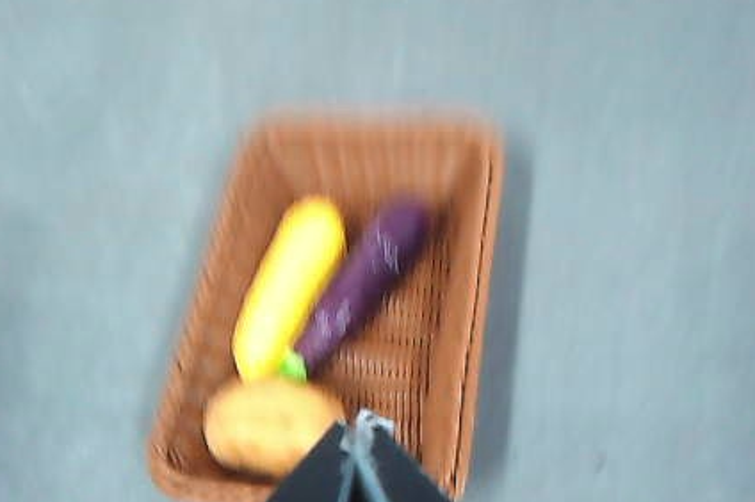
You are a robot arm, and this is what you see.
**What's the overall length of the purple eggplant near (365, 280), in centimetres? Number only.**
14.2

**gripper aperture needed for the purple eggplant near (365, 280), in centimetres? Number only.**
3.5

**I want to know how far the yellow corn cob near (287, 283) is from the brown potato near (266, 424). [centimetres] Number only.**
10.6

